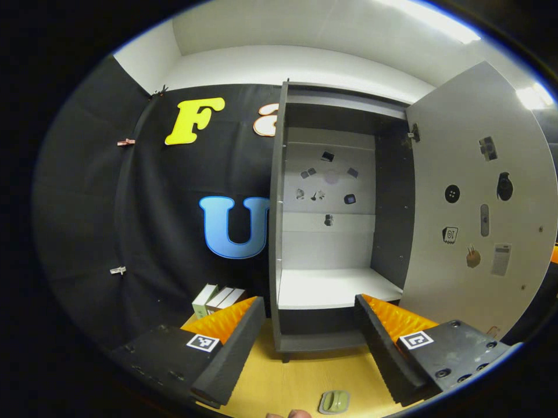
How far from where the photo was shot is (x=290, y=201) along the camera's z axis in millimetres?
741

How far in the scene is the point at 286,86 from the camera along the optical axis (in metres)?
0.396

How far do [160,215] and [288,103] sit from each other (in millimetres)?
772

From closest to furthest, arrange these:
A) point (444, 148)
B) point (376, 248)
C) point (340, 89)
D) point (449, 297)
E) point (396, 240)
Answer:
point (449, 297) → point (444, 148) → point (340, 89) → point (396, 240) → point (376, 248)

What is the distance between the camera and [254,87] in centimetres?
83.9

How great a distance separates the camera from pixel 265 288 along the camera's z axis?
32.75 inches

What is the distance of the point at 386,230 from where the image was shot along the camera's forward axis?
1.943 ft

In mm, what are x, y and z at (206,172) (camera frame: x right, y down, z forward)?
(-347, -191, 814)

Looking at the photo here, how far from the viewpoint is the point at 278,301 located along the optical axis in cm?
41.0

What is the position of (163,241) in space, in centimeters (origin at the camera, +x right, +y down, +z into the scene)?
(-57.3, 17.1, 76.8)

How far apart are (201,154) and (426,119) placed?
0.903 meters

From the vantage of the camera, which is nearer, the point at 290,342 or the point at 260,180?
the point at 290,342

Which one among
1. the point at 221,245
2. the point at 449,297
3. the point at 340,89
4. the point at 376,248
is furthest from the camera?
the point at 221,245

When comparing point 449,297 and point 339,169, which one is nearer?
point 449,297

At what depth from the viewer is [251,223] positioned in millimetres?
838

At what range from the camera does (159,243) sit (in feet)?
2.507

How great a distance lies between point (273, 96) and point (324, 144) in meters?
0.461

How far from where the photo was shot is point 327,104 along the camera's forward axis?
42.0cm

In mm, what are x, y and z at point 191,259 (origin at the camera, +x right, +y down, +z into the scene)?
(-432, 272, 801)

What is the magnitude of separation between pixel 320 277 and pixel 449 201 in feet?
1.632

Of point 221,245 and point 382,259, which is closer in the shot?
point 382,259

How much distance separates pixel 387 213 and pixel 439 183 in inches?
11.56

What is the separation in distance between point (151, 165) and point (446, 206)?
114.5cm
